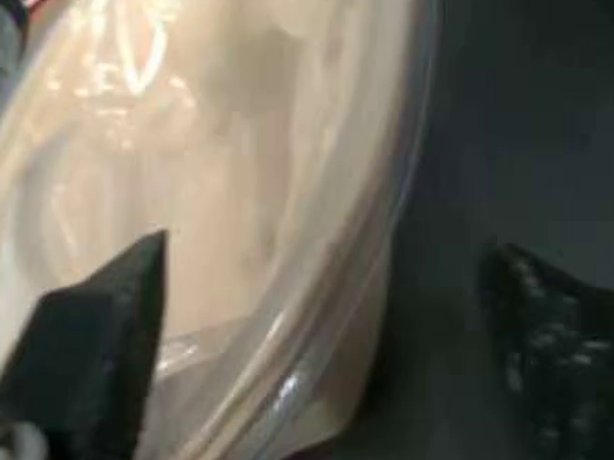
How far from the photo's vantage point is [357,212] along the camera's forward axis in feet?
0.403

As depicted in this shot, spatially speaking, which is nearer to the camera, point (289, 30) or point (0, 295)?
point (0, 295)

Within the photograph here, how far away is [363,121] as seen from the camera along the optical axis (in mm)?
129

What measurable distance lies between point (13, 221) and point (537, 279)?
0.142 meters

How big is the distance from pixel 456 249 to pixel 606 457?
96 mm

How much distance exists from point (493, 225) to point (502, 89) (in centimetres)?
4.1

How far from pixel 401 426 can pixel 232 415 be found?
0.067 meters

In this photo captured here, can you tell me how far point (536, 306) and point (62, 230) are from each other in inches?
5.08

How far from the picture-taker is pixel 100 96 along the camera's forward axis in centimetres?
22.4

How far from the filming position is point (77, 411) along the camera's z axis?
0.279 ft

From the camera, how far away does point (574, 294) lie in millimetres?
107

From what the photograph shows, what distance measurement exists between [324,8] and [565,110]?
70 millimetres

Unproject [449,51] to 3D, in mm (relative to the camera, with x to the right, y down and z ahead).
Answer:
(48, -46, 232)

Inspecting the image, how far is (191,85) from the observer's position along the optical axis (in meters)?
0.221

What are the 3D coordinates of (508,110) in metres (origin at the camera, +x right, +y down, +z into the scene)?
(0.060, -0.026, 0.203)

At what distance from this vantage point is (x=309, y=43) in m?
0.194

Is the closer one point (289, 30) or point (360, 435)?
point (360, 435)

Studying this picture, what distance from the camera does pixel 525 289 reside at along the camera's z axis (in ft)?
0.375

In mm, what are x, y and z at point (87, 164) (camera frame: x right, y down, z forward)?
(-68, -15, 204)

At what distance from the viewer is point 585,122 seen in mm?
184
